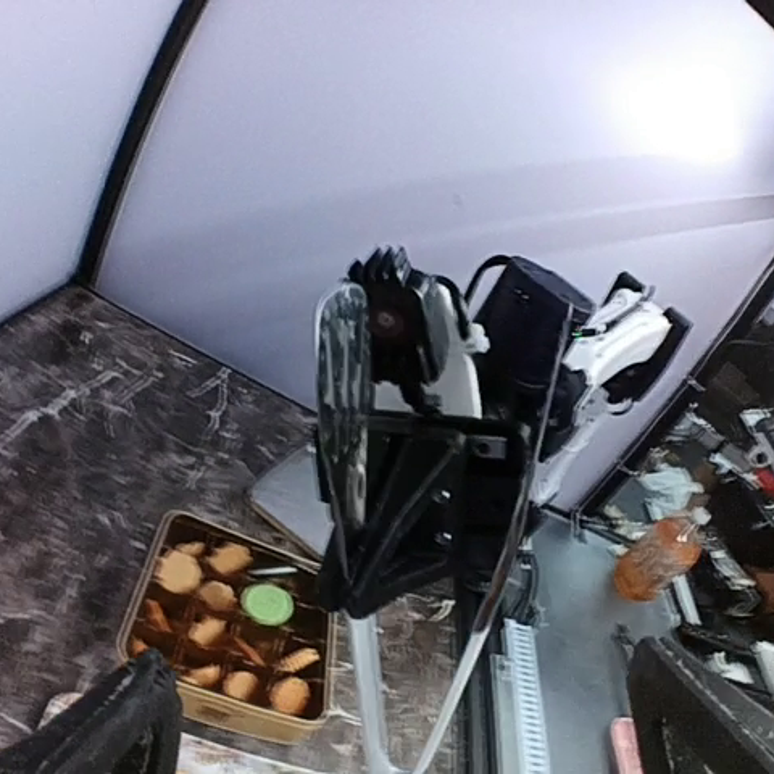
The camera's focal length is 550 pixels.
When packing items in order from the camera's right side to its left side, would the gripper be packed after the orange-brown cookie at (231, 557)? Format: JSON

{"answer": "no"}

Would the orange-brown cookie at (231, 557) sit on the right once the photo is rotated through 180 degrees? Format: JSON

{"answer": "yes"}

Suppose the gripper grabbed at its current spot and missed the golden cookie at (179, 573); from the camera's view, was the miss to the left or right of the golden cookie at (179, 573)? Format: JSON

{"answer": "right"}

